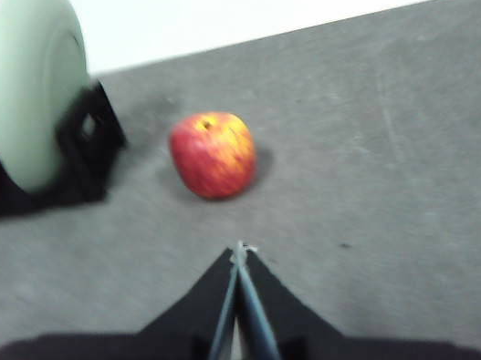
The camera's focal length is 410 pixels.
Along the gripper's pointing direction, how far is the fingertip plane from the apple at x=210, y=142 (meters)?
0.217 meters.
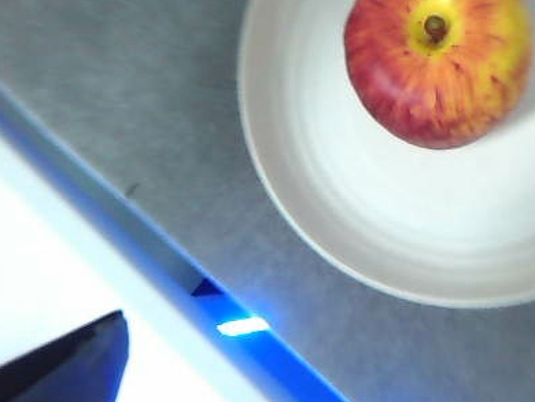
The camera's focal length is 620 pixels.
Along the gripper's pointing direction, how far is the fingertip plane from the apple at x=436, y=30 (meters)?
0.120 meters.
